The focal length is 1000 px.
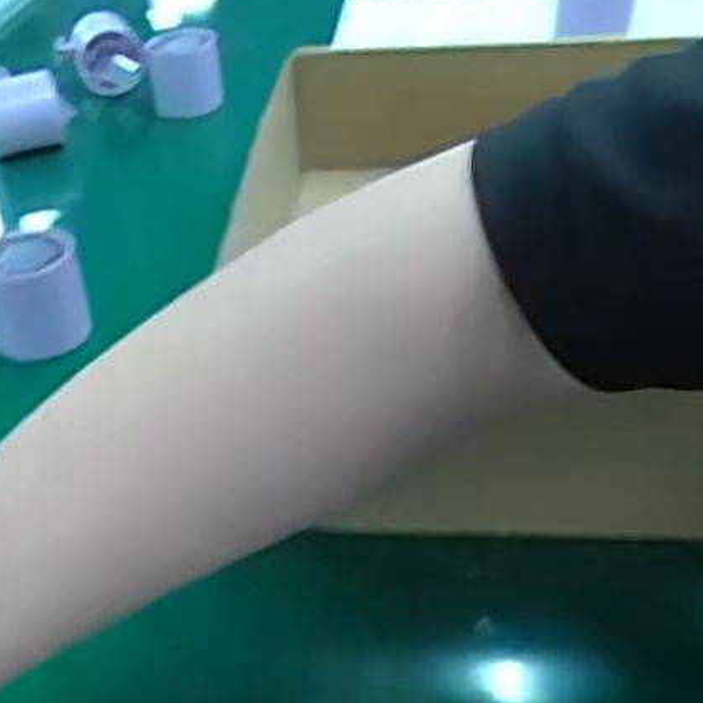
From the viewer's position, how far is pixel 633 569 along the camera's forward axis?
0.39 meters

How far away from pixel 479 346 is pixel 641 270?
0.05 meters

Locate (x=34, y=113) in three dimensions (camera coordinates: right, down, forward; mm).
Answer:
(-242, -181, 766)

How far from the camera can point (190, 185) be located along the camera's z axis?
91.8 cm

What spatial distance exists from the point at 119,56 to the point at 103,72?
31mm

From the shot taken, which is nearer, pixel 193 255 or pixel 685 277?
pixel 685 277

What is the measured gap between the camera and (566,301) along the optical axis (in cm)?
26.3

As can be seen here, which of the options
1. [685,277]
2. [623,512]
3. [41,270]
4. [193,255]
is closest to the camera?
[685,277]

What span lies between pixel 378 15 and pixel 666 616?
0.67 m

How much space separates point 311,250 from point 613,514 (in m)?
0.19

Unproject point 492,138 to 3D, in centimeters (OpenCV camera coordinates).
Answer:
(3.8, -5.8, 28.5)

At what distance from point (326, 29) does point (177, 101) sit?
654mm

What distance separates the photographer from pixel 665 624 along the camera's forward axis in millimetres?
385

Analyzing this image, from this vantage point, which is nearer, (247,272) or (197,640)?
(247,272)

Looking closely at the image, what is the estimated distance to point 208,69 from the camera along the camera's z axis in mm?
821

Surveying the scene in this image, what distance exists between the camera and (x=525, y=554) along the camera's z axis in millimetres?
396

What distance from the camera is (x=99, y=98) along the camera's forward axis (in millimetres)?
896

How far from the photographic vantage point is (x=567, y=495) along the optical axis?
395 millimetres

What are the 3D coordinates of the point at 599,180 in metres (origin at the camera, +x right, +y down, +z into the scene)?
(0.059, -0.041, 0.251)

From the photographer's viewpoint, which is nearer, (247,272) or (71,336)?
(247,272)

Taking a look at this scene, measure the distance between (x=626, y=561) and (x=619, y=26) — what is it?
50.5 cm

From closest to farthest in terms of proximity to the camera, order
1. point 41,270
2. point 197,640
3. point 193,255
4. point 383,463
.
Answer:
1. point 383,463
2. point 197,640
3. point 41,270
4. point 193,255

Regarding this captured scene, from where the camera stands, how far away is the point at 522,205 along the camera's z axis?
26.0cm
